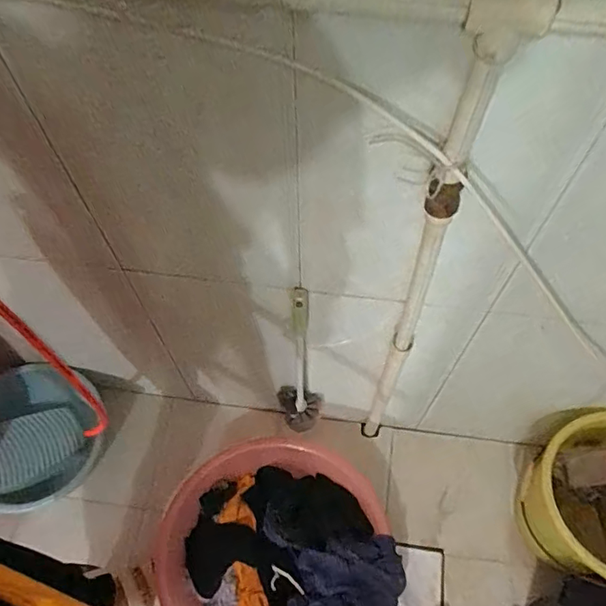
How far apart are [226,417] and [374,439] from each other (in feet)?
1.38

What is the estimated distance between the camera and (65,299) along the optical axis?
1038mm

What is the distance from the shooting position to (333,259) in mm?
756

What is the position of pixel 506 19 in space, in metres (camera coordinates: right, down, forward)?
(0.155, -0.213, 0.413)

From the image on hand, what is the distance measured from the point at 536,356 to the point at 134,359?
91.4 centimetres

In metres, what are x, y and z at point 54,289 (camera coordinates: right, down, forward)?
(-0.498, -0.023, 1.010)

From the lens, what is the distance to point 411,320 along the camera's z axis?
2.796 ft

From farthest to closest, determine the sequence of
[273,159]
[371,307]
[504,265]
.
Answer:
[371,307] > [504,265] > [273,159]

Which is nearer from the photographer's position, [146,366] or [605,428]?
[605,428]

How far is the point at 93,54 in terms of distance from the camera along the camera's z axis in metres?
0.56

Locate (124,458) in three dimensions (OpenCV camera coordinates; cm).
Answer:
(-49.3, 43.2, 133.8)

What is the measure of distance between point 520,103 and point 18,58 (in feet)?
1.71

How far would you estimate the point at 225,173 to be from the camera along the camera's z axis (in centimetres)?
70.0

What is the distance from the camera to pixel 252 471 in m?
1.21

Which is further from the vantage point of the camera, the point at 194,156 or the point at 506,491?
the point at 506,491

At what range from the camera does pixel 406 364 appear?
99.9 centimetres

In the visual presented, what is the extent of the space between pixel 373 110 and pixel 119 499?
1153mm

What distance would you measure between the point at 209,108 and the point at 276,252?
0.22m

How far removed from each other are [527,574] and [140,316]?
1.09 m

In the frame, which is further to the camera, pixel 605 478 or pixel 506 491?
pixel 506 491

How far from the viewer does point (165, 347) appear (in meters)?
1.18

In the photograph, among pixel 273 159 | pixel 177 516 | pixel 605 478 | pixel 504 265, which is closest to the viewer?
pixel 273 159

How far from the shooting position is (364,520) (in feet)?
3.59
